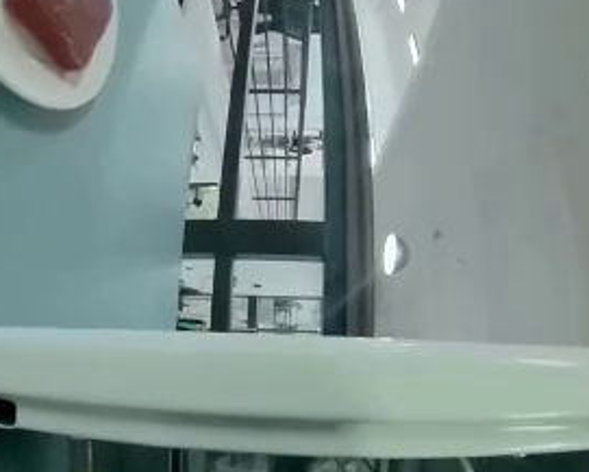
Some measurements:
**Question:** Checking: how far is pixel x=79, y=103 from my camera right now (mm)? Roughly is fine. Spell it out.
**Answer:** one hundred seventy-eight millimetres

**Question:** Tell me the distance between pixel x=107, y=75 and pixel x=127, y=220. Answer in mm. Roughly is fine. Spell it out.
**Answer:** one hundred twelve millimetres

**Question:** What's the camera depth reading for pixel x=444, y=357 (mm)? Roughly is fine. Spell it out.
**Answer:** seventy-three millimetres

**Question:** Looking at this photo, is pixel x=177, y=399 farther from the camera than pixel x=83, y=157? (yes/no)
**Answer:** no

**Question:** Work out how far pixel x=107, y=75 is from the camera's viewpoint. Answer in mm. Roughly is fine. Spell it out.
**Answer:** two hundred twenty-five millimetres

**Question:** Estimate how far from the lens pixel x=29, y=403 is. Answer in mm. Roughly is fine. Spell it out.
**Answer:** sixty-one millimetres

